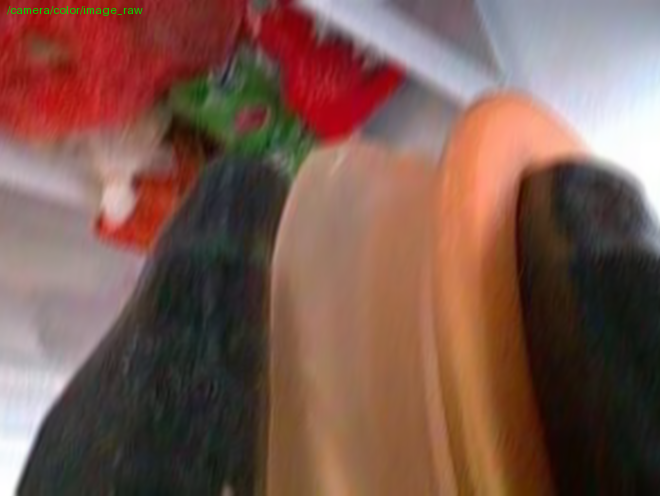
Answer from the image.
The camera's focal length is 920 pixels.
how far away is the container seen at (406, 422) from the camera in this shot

~7.5 cm

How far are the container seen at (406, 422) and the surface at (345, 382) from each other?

~0.6 cm

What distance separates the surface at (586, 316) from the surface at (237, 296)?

~2.7 cm

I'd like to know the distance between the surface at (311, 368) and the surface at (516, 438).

~1.8 cm

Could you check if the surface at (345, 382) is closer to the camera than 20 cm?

yes

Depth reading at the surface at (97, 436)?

~6.2 cm

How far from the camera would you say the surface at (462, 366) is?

~7.3 cm

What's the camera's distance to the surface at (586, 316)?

~7.0 cm

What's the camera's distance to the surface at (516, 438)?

~7.1 cm

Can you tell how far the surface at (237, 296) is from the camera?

~7.4 cm

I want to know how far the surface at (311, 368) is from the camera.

~7.8 cm

